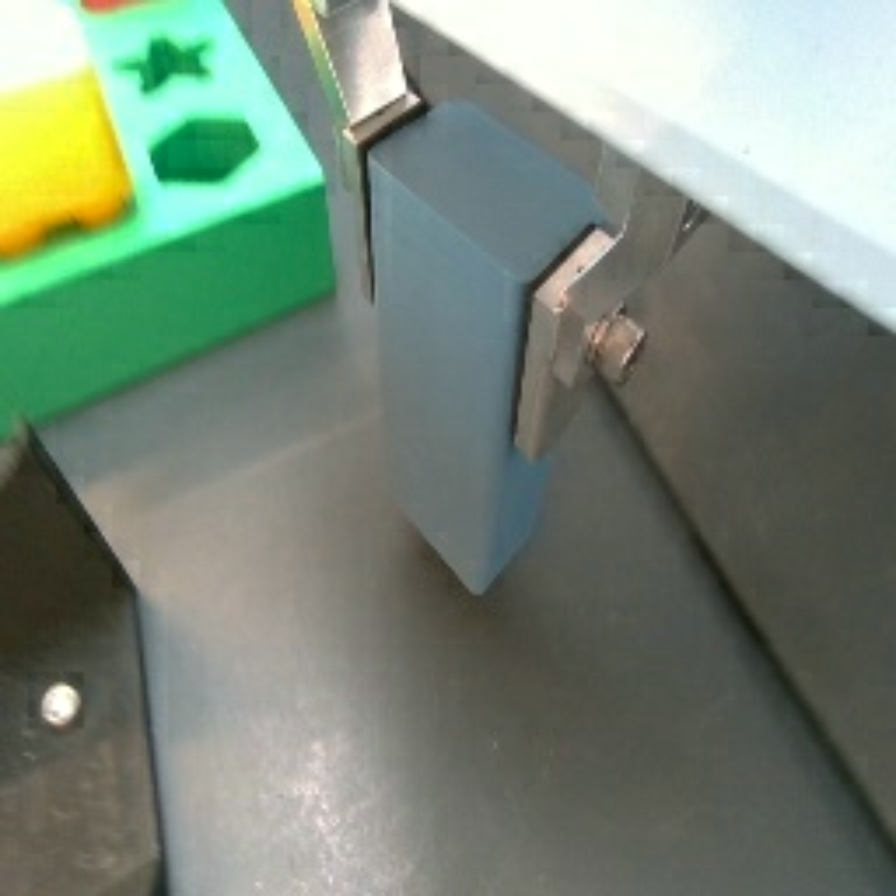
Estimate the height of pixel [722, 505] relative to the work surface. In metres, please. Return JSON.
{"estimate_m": 0.017}
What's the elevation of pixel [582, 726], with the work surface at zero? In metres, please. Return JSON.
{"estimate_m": 0.000}
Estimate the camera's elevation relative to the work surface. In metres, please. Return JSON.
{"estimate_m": 0.192}
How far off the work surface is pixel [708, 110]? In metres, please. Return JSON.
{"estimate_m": 0.159}
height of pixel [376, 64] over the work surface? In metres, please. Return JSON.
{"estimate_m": 0.132}
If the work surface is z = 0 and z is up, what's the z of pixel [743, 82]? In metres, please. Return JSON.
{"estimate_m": 0.161}
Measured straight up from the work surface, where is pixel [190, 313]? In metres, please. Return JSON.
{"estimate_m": 0.018}
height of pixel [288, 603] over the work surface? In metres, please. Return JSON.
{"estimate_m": 0.000}
